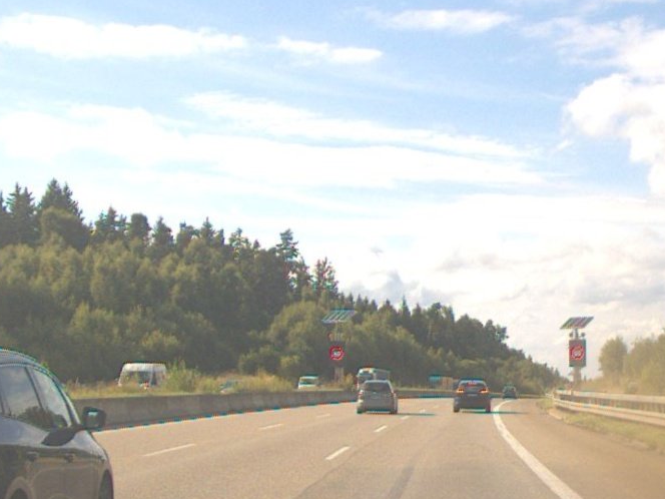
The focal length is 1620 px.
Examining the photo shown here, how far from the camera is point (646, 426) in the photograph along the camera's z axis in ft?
142

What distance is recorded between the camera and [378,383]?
7474cm

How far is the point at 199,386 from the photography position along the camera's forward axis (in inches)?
2869

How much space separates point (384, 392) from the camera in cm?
7419

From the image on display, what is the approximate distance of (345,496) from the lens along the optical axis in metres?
21.4

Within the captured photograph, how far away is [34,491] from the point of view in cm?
1067
